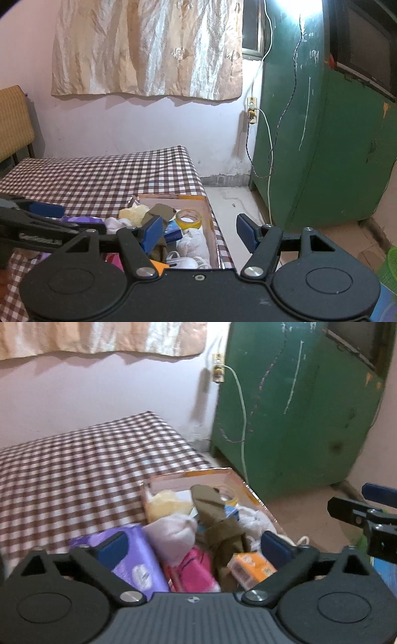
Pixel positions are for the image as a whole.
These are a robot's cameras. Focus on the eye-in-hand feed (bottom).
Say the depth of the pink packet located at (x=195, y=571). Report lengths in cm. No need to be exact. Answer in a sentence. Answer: The estimated depth of the pink packet located at (x=195, y=571) from the camera is 21 centimeters.
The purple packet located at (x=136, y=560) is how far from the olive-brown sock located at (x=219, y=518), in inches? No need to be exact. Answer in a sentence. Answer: The vector from the olive-brown sock located at (x=219, y=518) to the purple packet located at (x=136, y=560) has a length of 4 inches.
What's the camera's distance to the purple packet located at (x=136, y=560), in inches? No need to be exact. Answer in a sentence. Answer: The purple packet located at (x=136, y=560) sits 7 inches from the camera.
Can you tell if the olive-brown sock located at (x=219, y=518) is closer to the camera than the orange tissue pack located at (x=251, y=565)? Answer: No.
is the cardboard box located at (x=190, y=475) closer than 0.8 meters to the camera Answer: Yes.
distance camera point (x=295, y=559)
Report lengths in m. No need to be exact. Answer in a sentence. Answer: The camera is separated from point (x=295, y=559) by 0.08 meters.
